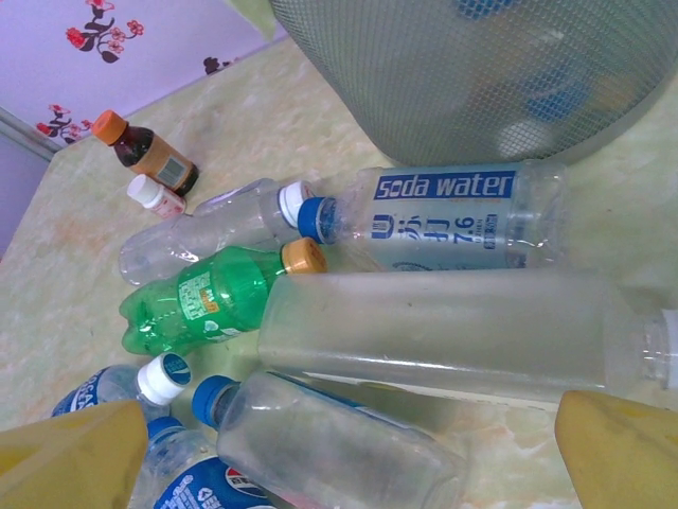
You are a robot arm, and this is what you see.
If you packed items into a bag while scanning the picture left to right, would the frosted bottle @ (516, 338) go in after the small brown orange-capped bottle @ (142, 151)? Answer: Yes
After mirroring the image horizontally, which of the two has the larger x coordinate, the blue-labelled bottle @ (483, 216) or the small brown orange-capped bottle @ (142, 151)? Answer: The small brown orange-capped bottle
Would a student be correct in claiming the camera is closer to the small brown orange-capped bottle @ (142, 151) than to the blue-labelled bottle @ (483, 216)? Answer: No
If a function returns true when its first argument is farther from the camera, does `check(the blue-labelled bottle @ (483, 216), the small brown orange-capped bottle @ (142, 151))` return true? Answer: No
